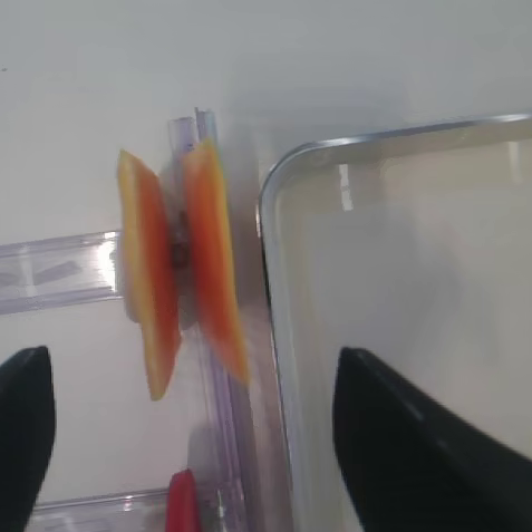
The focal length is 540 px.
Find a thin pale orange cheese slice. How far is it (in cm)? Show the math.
Pixel: (146, 231)
Endpoints: (134, 156), (164, 393)
Span in the image = √((164 − 134)² + (393 − 156)²) = 239 px
True span ≈ 8.0 cm
Distance = focal length × true span / span in the image = 540 × 8.0 / 239 = 18.1 cm
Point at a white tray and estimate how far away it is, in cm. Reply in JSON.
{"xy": [404, 242], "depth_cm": 26.4}
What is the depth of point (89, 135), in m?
0.267
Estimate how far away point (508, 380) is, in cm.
26.6
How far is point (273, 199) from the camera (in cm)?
26.5
